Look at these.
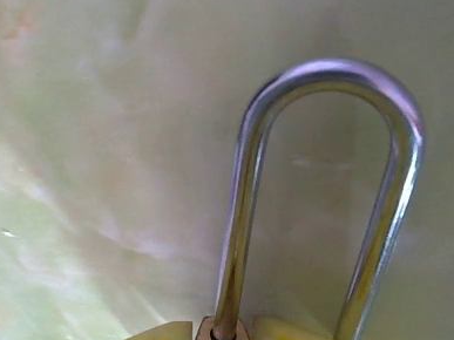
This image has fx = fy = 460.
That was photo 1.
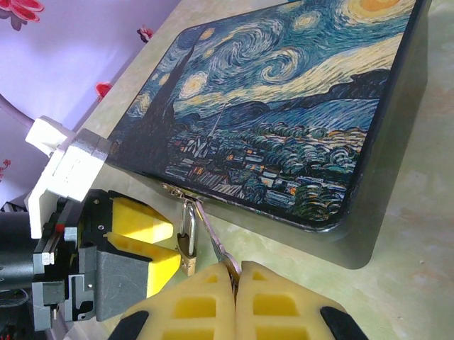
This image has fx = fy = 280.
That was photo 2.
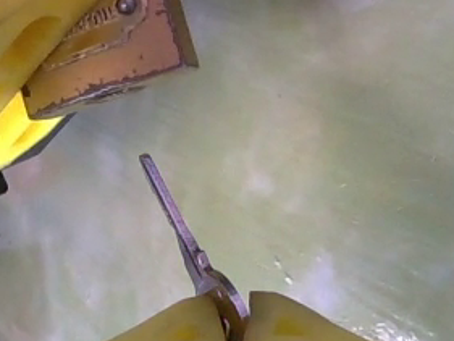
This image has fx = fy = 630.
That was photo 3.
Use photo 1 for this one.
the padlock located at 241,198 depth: 8 centimeters
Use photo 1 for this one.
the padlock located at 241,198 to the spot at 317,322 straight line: 3 centimeters
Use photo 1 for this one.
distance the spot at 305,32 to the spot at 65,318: 11 centimeters
